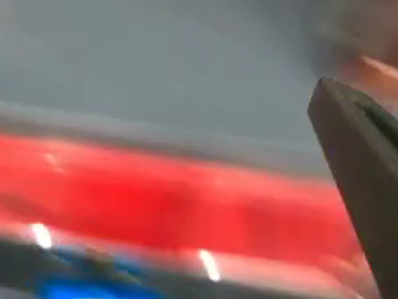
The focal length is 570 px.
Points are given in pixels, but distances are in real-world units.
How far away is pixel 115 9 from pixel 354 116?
13.7 centimetres

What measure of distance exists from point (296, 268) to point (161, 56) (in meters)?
0.09

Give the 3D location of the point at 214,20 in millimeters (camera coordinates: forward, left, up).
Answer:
(237, -5, 52)

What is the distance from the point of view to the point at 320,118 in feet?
0.43

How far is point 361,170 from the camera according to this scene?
0.378 ft

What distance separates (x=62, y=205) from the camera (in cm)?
20.4

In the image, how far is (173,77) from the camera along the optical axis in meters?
0.21

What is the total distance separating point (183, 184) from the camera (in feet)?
0.65

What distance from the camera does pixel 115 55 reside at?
216mm

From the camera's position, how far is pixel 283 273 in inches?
8.39

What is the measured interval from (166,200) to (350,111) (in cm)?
9.3

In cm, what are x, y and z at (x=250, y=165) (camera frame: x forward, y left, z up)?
(20.0, -1.5, -0.5)

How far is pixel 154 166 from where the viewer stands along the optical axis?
0.639ft

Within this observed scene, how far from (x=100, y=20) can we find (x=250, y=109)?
6.8cm

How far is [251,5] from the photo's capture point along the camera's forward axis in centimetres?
24.6

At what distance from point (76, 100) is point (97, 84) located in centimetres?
1.1

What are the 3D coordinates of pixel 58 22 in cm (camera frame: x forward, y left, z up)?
(22.1, 5.5, 5.0)
